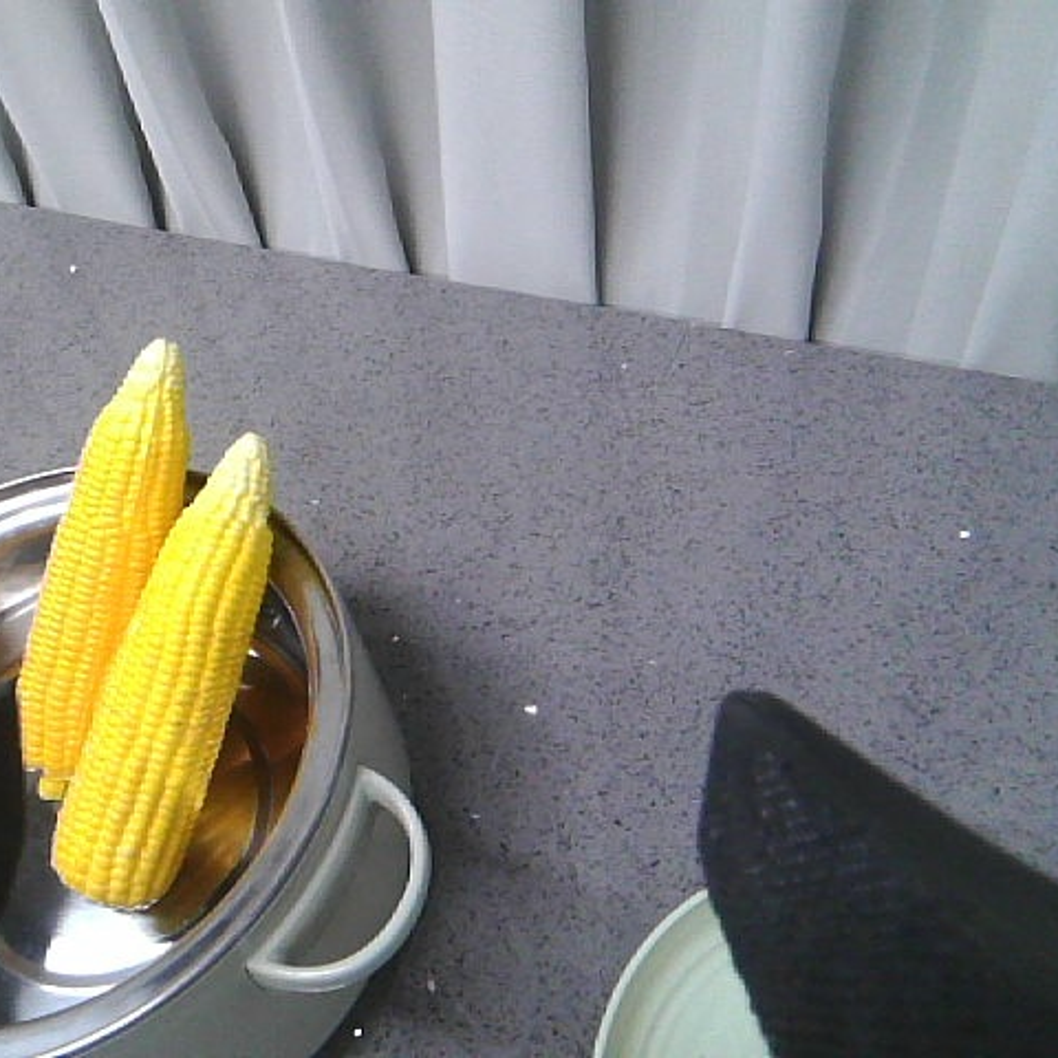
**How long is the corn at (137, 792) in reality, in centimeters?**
Maybe 18 cm.

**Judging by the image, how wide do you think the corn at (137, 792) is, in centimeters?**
4 cm, roughly.

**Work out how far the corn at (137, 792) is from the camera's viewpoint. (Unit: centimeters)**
About 40 cm.

